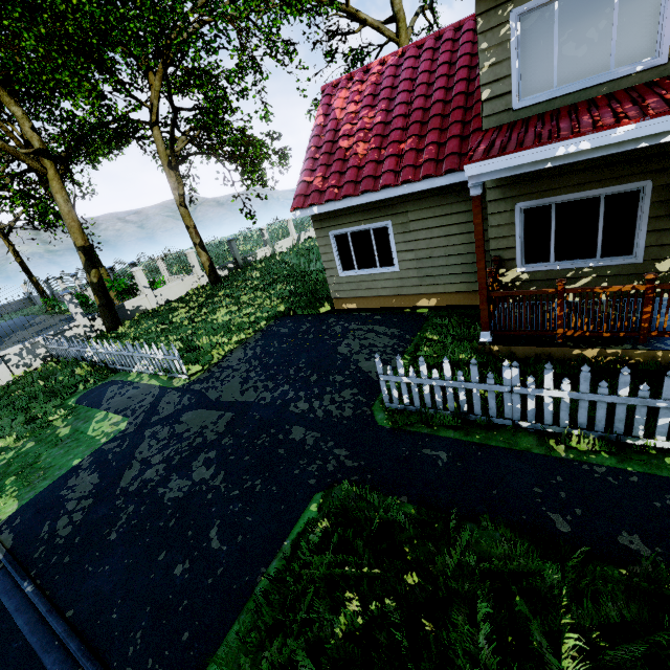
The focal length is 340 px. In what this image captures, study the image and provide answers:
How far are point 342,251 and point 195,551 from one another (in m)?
8.14

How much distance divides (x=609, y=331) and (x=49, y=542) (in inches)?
367

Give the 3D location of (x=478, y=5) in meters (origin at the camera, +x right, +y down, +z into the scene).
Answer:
(2.40, -5.50, 5.59)

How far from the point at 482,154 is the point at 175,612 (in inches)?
284

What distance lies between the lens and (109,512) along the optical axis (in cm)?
539

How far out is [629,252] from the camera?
6145mm

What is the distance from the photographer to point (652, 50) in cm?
495

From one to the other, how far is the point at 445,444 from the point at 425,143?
6.77 m

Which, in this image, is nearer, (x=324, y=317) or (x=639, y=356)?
(x=639, y=356)

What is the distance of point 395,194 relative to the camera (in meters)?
8.09

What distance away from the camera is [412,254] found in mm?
9062

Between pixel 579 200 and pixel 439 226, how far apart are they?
2.94 meters

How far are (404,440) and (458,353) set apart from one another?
2335 millimetres

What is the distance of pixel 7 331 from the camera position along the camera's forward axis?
2553cm

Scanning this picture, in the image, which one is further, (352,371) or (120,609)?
(352,371)

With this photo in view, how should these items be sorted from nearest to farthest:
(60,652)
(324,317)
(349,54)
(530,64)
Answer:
(60,652) < (530,64) < (324,317) < (349,54)

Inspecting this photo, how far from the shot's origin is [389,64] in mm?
9453

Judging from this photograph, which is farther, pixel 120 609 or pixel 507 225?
pixel 507 225

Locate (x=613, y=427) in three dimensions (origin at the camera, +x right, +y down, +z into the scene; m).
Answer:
(3.45, 1.15, 4.14)

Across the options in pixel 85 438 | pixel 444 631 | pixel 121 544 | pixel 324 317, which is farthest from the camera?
pixel 324 317

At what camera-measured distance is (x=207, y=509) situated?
16.1ft

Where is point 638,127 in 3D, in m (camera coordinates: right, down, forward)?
(3.58, -2.46, 3.96)

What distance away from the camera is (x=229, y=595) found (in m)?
3.76
